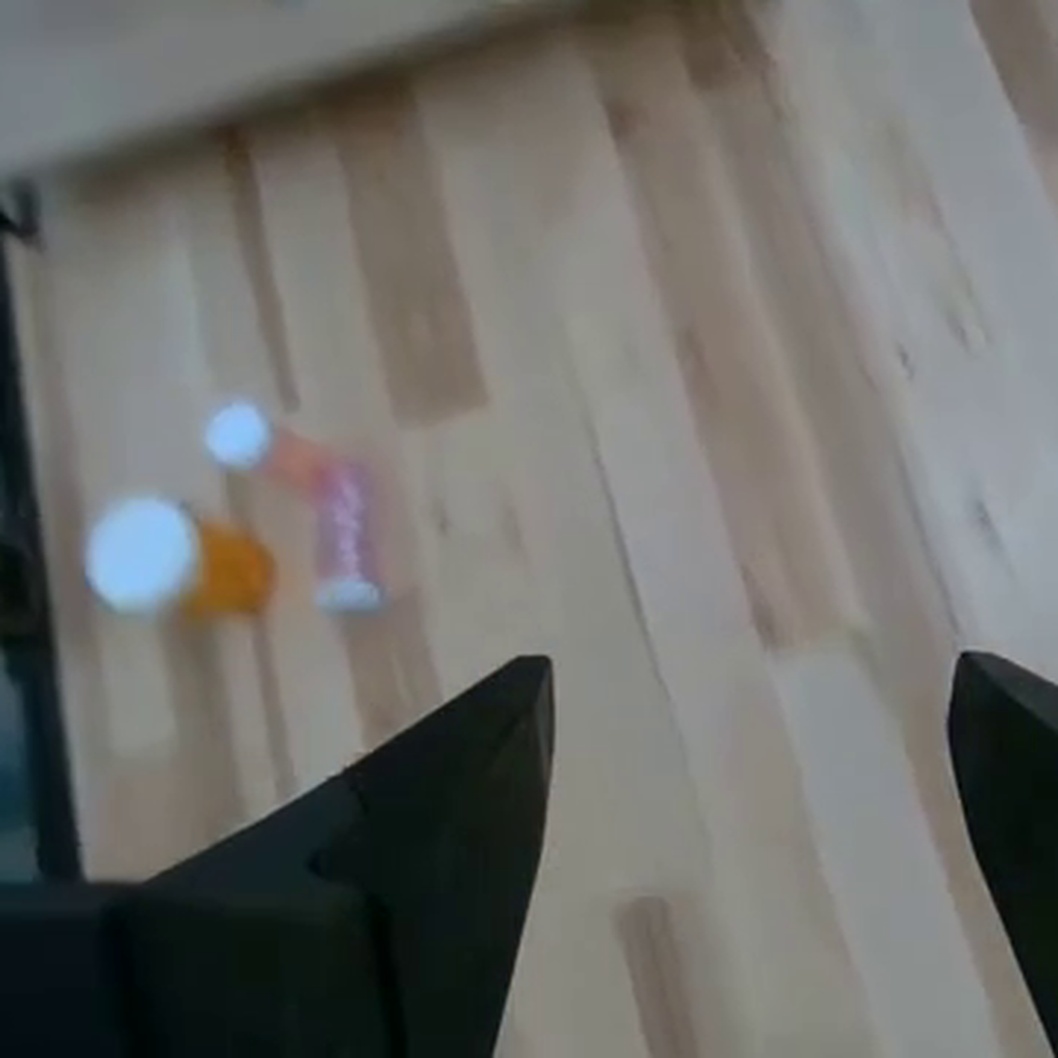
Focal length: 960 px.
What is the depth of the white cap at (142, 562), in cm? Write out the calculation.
True span ≈ 4.6 cm
Edges: (142, 498), (142, 612)
Span in pixels = 612 - 498 = 114 px
Distance = focal length · true span / span in pixels = 960 · 4.6 / 114 = 38.7 cm
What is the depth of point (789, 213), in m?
0.43
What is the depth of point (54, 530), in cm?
45.7
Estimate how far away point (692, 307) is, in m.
0.43
